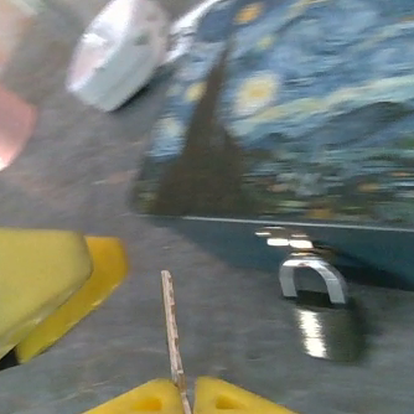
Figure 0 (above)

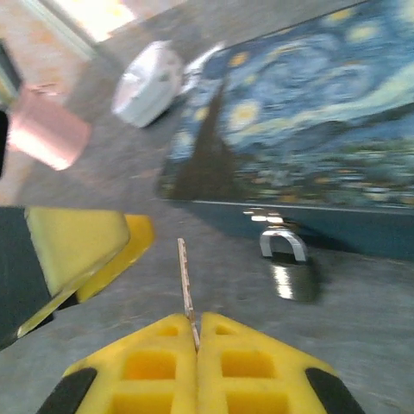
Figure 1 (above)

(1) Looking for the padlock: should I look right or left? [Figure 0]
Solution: right
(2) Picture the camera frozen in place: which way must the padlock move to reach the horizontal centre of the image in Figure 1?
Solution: left
